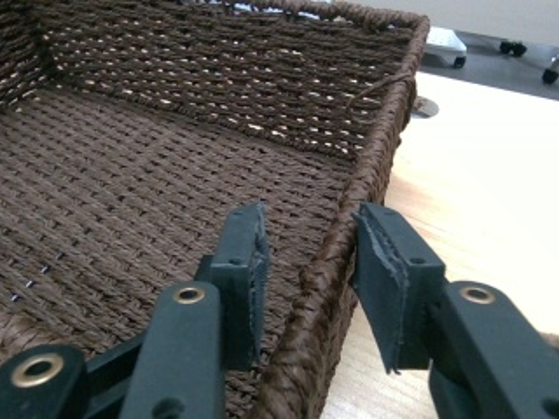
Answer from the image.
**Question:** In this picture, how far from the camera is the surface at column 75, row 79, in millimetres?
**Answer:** 373 mm.

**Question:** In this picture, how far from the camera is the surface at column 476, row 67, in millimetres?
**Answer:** 1792 mm.

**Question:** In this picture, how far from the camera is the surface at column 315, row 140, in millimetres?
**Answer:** 297 mm.

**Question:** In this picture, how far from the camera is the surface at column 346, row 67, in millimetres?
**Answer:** 254 mm.

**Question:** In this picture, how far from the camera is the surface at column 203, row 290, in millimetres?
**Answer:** 70 mm.

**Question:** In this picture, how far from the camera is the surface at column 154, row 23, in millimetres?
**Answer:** 297 mm.

